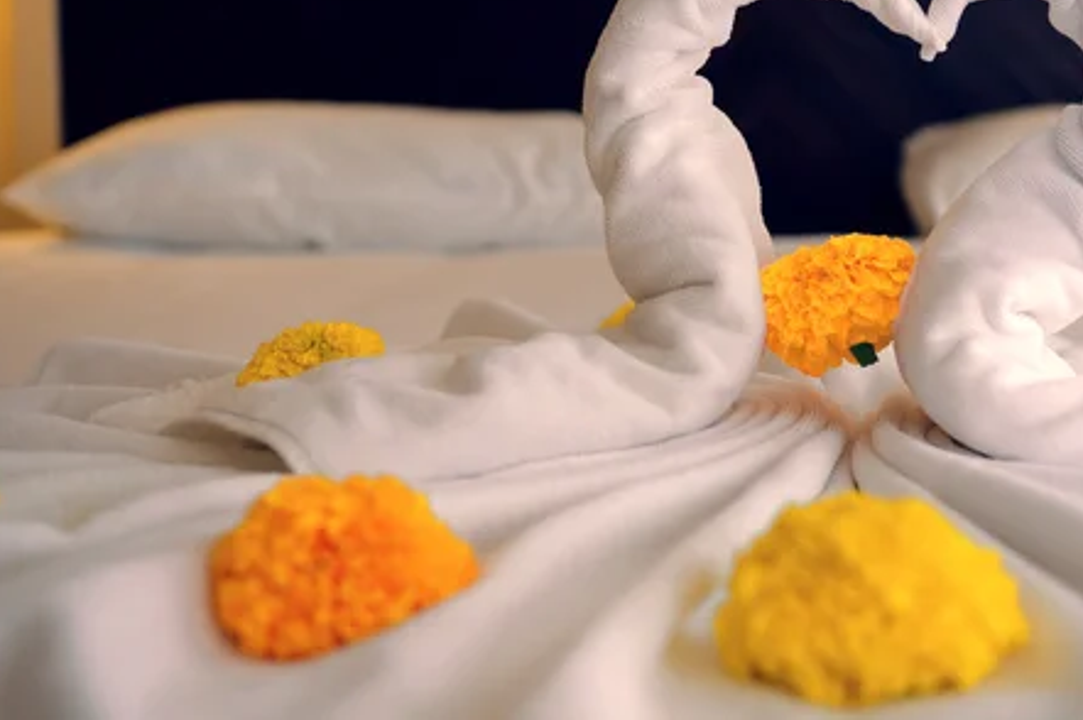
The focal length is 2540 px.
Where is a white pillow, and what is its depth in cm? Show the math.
Location: (322, 180)
Endpoints: (3, 194), (586, 180)
Span in the image = √((586 − 3)² + (194 − 180)²) = 583 px
True span ≈ 55.2 cm
Distance = focal length × true span / span in the image = 2540 × 55.2 / 583 = 240.5 cm
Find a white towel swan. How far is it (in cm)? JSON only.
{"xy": [1071, 241], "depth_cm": 124.5}
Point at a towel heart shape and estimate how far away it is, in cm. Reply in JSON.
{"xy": [726, 246], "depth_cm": 126.7}
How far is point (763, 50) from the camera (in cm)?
276.5
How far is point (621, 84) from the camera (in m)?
1.308
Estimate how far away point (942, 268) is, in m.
1.246
